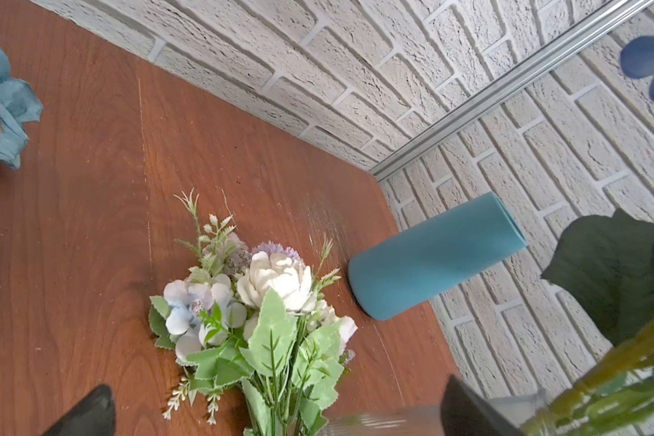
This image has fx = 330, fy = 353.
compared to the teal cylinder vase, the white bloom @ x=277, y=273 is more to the left in this shot.
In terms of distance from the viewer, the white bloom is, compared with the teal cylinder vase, closer.
